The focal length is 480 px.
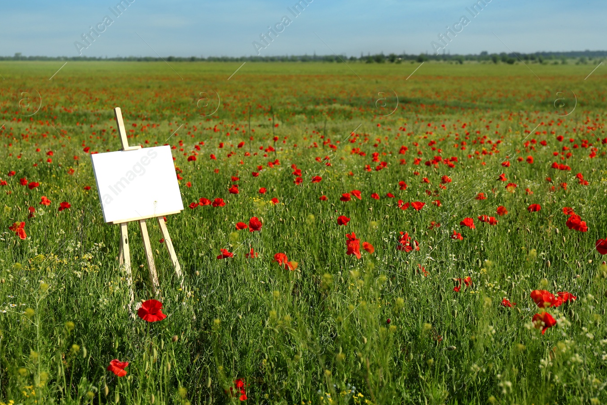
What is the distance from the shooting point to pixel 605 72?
201ft

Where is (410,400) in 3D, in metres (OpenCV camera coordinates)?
(0.45, 0.83, 2.07)

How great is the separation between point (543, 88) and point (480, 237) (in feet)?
122

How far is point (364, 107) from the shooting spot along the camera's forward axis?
21.8m

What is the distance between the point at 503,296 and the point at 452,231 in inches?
50.2

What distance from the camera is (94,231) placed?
4.13 metres

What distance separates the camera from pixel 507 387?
6.55 ft

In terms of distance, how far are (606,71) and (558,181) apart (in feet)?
237

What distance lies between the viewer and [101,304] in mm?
2443

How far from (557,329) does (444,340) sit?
551mm

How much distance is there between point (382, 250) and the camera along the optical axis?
3.62 meters

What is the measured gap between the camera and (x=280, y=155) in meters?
7.74

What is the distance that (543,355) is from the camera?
2.24 meters

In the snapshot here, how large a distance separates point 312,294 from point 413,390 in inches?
38.3

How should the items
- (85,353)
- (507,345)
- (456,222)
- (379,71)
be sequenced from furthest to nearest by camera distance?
(379,71) → (456,222) → (507,345) → (85,353)

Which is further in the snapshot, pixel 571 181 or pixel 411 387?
pixel 571 181

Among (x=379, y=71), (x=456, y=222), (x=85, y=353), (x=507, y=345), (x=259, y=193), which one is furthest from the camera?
(x=379, y=71)

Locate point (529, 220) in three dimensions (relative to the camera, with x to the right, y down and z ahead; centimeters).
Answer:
(206, 16, 446)

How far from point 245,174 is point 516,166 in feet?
12.5

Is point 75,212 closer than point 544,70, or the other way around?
point 75,212

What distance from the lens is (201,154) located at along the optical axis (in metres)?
8.11

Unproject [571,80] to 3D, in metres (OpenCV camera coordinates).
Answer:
(24.54, -11.13, 44.52)
